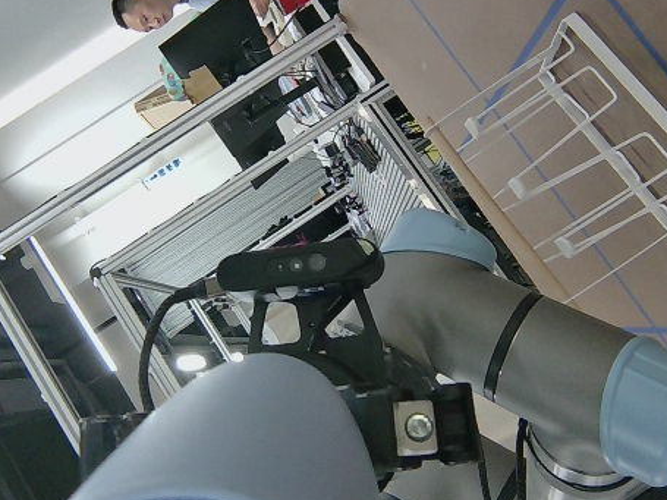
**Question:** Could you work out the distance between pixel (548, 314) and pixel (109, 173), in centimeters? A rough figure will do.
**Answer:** Somewhere around 118 cm.

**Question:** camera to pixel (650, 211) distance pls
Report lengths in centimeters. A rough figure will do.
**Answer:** About 77 cm from the camera.

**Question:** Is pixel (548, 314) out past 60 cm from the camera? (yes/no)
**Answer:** No.

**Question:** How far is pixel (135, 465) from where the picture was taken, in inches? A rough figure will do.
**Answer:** It's roughly 6 in from the lens.

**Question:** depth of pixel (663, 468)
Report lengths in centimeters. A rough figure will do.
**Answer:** Roughly 42 cm.

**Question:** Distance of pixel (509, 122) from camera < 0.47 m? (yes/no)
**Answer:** No.

